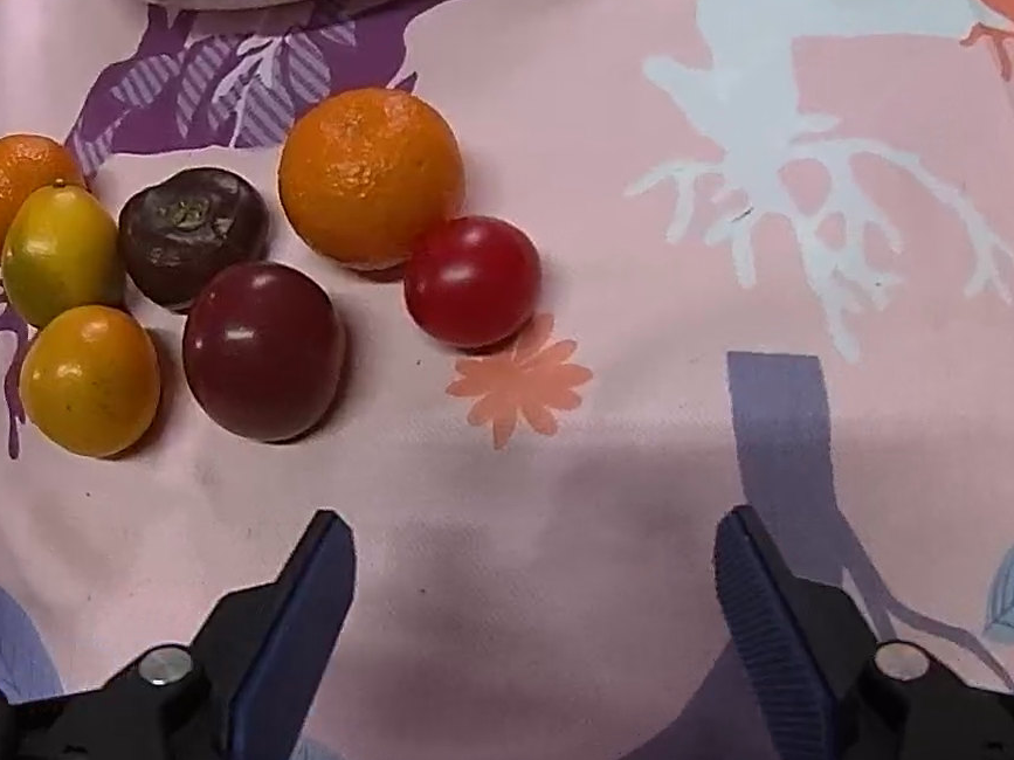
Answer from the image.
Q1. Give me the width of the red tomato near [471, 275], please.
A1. The width across the red tomato near [471, 275] works out to 3.0 cm.

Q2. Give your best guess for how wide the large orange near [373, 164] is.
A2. To grasp the large orange near [373, 164], the gripper must open about 4.4 cm.

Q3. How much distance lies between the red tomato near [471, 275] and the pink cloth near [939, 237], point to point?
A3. The direct distance between the red tomato near [471, 275] and the pink cloth near [939, 237] works out to 12.5 cm.

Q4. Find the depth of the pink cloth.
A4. The pink cloth lies at roughly 17.2 cm from the camera.

